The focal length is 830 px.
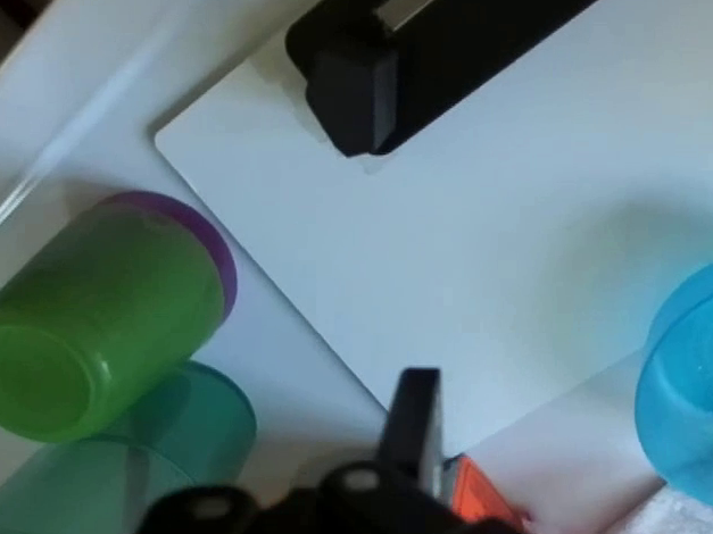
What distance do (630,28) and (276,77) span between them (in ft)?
0.472

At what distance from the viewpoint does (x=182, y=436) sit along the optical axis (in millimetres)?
372

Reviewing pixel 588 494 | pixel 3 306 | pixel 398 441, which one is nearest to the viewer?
pixel 398 441

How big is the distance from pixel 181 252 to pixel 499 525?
0.953 ft

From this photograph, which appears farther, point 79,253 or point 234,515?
point 79,253

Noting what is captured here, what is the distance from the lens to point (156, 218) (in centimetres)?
37.5

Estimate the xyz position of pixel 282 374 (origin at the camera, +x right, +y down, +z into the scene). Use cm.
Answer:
(-3.5, 5.3, 41.9)

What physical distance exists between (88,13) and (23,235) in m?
0.110

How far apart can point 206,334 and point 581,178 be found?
0.177 meters

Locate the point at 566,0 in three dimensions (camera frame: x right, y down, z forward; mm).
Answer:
(77, -98, 304)

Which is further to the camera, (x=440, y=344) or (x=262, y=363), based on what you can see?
(x=262, y=363)

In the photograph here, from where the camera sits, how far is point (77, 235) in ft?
1.182

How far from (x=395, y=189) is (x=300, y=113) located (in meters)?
0.050

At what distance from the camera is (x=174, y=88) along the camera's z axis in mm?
373

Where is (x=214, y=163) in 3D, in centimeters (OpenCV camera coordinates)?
(-5.9, -4.4, 37.8)

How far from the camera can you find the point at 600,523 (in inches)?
16.11

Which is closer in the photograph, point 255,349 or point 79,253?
point 79,253

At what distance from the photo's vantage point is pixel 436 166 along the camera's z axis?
0.356 m

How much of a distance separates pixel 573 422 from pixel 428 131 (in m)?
0.156

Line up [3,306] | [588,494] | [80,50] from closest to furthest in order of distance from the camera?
[3,306] → [80,50] → [588,494]

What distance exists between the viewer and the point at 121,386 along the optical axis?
1.065ft

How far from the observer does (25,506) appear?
0.313 meters

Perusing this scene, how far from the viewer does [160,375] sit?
0.357m
